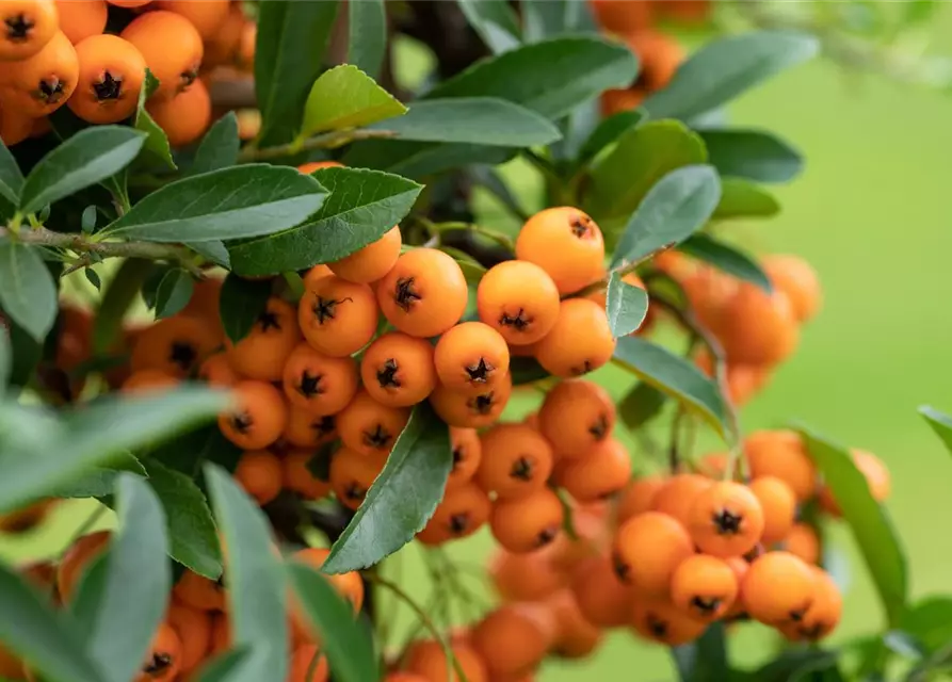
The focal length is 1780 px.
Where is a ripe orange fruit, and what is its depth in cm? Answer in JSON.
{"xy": [423, 293], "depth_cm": 16.7}
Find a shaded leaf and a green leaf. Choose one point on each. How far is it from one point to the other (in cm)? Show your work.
Shaded leaf: pixel (398, 494), depth ≈ 17.2 cm
Green leaf: pixel (223, 205), depth ≈ 15.9 cm
Offset across the image ≈ 3.1 cm
Depth offset = 17.2 − 15.9 = 1.3 cm
Straight-line distance = √(offset across the image² + depth offset²) = √(3.1² + 1.3²) = 3.4 cm
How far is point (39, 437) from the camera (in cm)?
11.9
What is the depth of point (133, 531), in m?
0.130
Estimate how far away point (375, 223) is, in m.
0.161
